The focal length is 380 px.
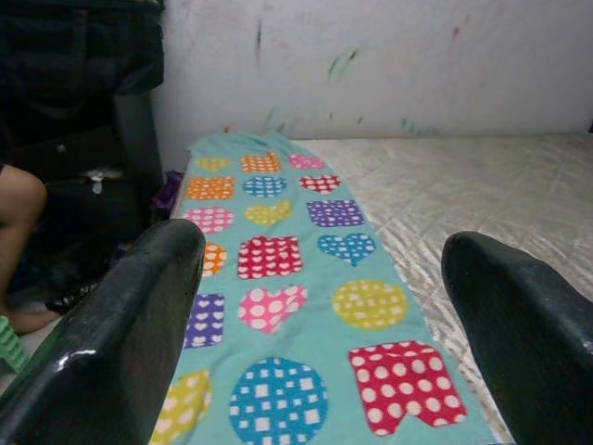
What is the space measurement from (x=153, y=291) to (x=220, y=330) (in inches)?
21.71

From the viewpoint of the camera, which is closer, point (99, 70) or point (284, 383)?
point (284, 383)

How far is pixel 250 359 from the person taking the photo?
0.537 m

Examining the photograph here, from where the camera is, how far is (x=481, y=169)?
120.3 cm

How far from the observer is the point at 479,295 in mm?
83

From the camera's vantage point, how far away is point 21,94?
893 millimetres

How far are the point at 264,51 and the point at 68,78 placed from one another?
2.048 ft

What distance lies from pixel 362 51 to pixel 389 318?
1.039 meters

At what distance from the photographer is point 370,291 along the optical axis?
2.191ft

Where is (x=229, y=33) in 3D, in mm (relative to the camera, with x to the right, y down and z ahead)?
(-232, -617, 1238)

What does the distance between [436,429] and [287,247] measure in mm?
422

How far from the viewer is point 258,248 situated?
2.539ft

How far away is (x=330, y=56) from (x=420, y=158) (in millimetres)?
474

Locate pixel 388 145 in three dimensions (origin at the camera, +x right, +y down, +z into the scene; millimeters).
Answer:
(320, -278, 1370)

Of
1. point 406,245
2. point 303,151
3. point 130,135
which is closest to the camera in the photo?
point 406,245

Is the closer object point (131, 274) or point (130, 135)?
point (131, 274)

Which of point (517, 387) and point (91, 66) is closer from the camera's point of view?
point (517, 387)

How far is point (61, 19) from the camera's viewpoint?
869 mm

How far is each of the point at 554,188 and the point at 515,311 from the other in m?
1.245

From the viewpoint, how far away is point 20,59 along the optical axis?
87.2 centimetres

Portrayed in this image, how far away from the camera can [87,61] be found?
88.4 centimetres

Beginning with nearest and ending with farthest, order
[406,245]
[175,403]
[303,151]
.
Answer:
[175,403] < [406,245] < [303,151]

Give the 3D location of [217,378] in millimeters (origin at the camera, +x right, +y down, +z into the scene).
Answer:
(-111, 210, 506)
